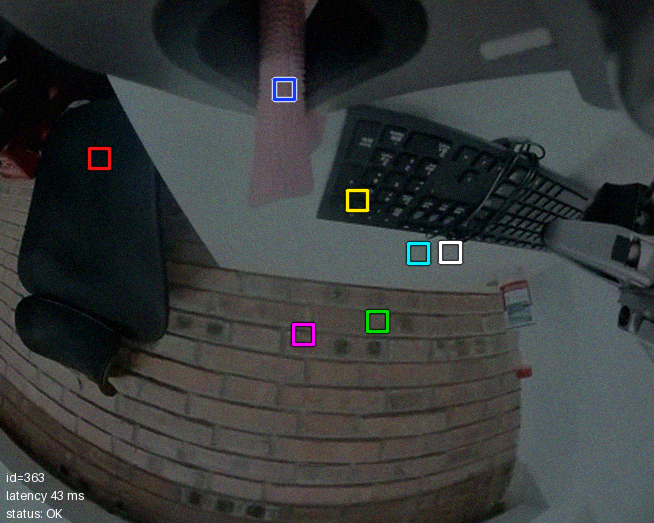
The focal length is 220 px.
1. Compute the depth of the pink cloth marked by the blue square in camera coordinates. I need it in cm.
6.5cm
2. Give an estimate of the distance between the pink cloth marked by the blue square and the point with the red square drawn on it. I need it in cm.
48.6cm
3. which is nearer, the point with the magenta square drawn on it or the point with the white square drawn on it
The point with the white square drawn on it
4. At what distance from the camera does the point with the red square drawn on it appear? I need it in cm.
26.3cm
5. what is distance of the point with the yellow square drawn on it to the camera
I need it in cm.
20.0cm
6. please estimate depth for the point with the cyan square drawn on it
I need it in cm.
37.8cm
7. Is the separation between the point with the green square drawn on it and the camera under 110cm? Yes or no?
Yes
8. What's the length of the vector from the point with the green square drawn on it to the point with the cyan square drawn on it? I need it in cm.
23.4cm
